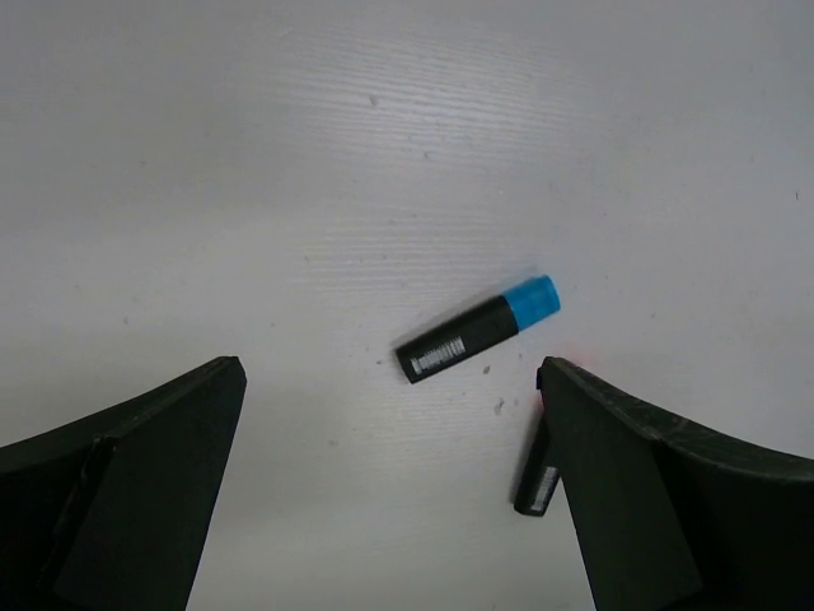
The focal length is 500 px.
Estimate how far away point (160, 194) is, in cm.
24.9
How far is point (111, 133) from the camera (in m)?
0.238
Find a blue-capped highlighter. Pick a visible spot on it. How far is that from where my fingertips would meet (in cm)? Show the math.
Where the fingertips would meet: pixel (390, 367), depth: about 14.9 cm
Blue-capped highlighter: pixel (510, 312), depth: about 29.7 cm
Ahead = object depth - fingertip depth = 29.7 - 14.9 = 14.8 cm
Right of the fingertips: about 6.6 cm
Down from the fingertips: about -1.6 cm
Distance = sqrt(ahead^2 + right^2 + down^2) = sqrt(14.8^2 + 6.6^2 + (-1.6)^2) = 16.3 cm
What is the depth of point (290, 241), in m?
0.270
